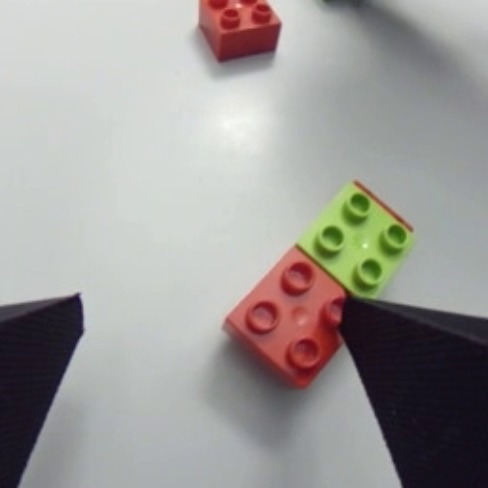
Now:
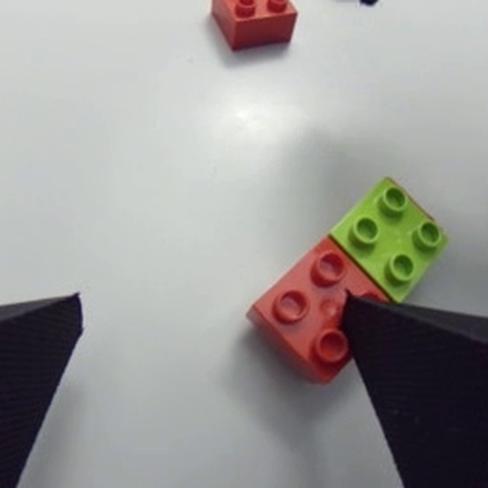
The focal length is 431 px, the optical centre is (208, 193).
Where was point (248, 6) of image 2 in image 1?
[233, 18]
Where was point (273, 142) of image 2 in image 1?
[257, 152]
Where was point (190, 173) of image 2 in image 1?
[176, 182]
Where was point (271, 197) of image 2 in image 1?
[255, 206]
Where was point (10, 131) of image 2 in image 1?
[2, 143]
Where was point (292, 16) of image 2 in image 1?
[276, 26]
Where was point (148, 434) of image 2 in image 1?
[138, 435]
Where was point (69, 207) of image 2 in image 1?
[59, 216]
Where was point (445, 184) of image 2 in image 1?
[427, 190]
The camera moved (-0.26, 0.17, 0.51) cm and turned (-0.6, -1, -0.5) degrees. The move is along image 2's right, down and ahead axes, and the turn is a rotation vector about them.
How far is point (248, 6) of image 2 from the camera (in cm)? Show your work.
Same point in image 1: (233, 18)
Lens distortion: too large to triangulate
Depth ≈ 17.5 cm
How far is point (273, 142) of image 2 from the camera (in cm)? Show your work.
Same point in image 1: (257, 152)
Lens distortion: small
With the camera's turn undone = (257, 152) rotated by (0.6, 1, 0.5) degrees = (265, 148)
Shift in x = 265 - 273 = -8 px, too small to triangulate
Depth ≈ 17.1 cm
